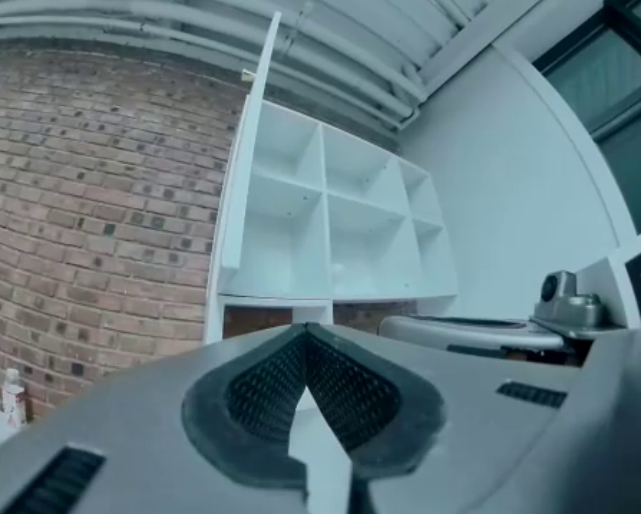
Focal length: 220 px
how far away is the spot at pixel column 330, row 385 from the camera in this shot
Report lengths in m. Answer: 0.092 m
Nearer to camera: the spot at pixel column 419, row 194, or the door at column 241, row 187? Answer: the door at column 241, row 187
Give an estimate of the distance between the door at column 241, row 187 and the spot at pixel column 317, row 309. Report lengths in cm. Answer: 43.9 cm
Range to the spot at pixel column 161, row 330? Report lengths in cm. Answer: 55.7 cm
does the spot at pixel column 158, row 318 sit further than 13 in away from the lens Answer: yes
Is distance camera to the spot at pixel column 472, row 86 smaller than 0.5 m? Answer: no
